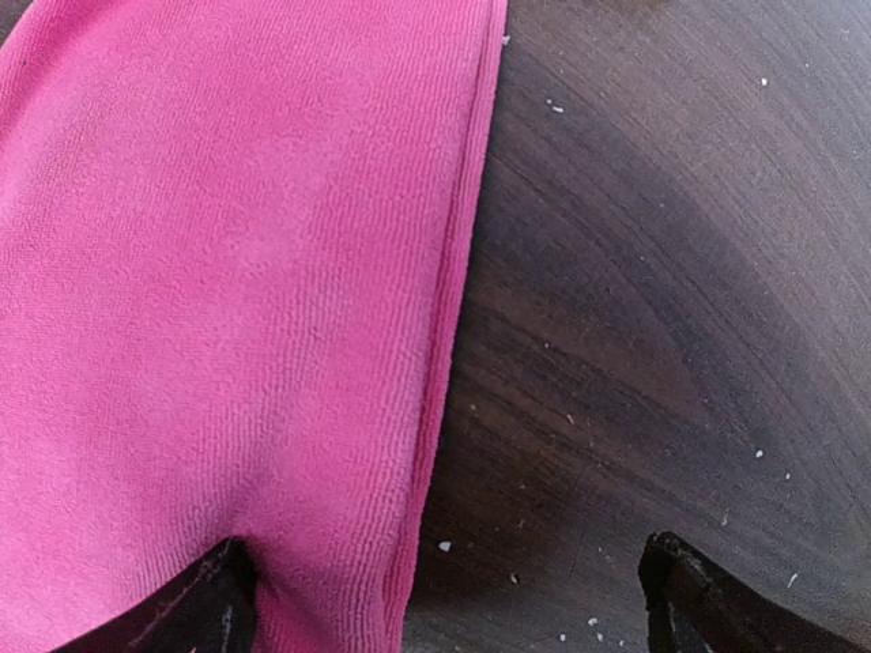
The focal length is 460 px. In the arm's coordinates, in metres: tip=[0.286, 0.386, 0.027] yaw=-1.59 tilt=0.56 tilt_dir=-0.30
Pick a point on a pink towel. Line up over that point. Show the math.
Pink towel: pixel (240, 180)
Where the gripper would land: (439, 547)
Offset right in the image ≈ -0.048 m
Offset up in the image ≈ 0.088 m
Image right, in the arm's axes = (cos(yaw), sin(yaw)) = (cos(-1.59), sin(-1.59)) = (-0.019, -1.000)
Image up, in the arm's axes = (-sin(yaw), cos(yaw)) = (1.000, -0.019)
Move = offset right × image right + offset up × image up = -0.048 × (-0.019, -1.000) + 0.088 × (1.000, -0.019) = (0.089, 0.046) m
Goal = tip + move = (0.286, 0.386) + (0.089, 0.046) = (0.375, 0.432) m
Length of the move = √(0.089² + 0.046²) = 0.100 m
Lined up before moving (within 0.02 m)? 0.100 ≥ 0.02, so no
